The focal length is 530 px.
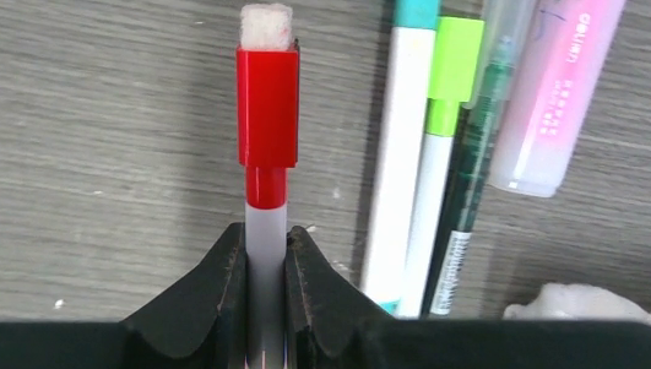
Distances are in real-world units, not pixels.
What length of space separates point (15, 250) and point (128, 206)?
39 millimetres

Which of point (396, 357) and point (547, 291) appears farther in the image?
point (547, 291)

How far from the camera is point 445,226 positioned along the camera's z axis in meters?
0.17

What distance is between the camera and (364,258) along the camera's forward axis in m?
0.18

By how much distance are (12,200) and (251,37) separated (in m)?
0.11

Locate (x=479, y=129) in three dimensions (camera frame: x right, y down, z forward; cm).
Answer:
(4.7, -1.7, 16.8)

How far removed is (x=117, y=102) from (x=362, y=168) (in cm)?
7.9

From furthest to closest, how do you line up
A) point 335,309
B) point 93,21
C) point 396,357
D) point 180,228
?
1. point 180,228
2. point 93,21
3. point 335,309
4. point 396,357

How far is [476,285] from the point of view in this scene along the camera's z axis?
194mm

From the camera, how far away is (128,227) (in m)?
0.17

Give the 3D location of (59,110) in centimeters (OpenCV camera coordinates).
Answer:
(-8.0, -2.2, 15.1)

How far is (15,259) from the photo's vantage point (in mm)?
161

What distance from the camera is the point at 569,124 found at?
0.17 m

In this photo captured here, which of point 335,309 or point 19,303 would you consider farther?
point 19,303

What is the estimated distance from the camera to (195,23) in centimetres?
15.2

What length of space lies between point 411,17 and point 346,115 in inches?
1.38

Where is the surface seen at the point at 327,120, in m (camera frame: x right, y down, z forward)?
(0.000, -0.020, 0.167)

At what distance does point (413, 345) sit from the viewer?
3.4 cm

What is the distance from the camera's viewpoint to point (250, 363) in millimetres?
118

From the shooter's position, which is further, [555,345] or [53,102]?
[53,102]

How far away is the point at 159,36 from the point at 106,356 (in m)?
0.13

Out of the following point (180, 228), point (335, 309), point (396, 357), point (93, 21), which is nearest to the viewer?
point (396, 357)

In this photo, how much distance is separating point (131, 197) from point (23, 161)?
0.112 feet
